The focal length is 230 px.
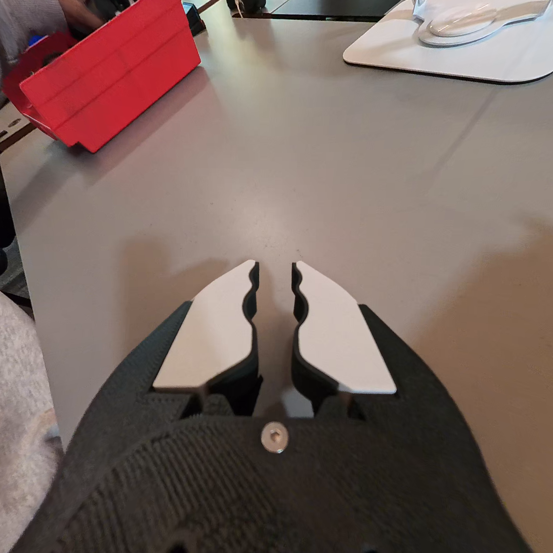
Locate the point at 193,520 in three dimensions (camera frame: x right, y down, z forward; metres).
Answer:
(-0.014, 0.042, 0.040)

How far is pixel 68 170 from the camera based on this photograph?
384mm

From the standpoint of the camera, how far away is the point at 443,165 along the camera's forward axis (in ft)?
0.641

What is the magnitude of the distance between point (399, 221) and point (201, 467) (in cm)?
19.4

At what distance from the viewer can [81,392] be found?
188 mm

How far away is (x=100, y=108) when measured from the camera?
0.358m

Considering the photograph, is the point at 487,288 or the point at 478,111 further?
the point at 478,111

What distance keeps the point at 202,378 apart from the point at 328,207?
18.2cm

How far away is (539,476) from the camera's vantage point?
0.105 metres

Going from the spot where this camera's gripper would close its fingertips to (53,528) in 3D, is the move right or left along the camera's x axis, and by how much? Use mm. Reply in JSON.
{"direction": "left", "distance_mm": 39}

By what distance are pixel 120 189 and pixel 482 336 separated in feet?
1.333

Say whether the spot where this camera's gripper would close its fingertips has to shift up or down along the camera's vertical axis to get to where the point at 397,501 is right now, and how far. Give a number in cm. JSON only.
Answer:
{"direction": "down", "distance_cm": 4.8}

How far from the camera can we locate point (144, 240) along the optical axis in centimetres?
25.4

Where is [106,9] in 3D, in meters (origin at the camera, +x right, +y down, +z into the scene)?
(-0.265, -0.415, 0.361)

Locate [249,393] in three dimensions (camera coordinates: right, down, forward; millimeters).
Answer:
(-18, 78, 154)

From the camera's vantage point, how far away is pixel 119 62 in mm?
347

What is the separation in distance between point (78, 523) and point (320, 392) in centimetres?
5.7

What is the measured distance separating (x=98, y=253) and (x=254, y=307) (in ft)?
0.814

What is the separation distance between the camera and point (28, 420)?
0.204 meters

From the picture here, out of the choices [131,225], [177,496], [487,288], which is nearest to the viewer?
[177,496]

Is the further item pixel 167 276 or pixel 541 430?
pixel 167 276

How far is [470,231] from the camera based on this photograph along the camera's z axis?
0.164 m

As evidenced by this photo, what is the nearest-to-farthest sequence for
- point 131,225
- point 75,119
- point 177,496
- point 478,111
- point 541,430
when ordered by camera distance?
1. point 177,496
2. point 541,430
3. point 478,111
4. point 131,225
5. point 75,119

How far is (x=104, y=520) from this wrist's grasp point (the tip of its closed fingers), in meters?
0.120

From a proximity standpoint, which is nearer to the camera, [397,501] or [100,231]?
[397,501]

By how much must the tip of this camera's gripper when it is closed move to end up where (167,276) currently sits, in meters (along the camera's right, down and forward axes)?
(-0.104, 0.007, 0.076)

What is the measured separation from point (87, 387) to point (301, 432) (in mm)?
217
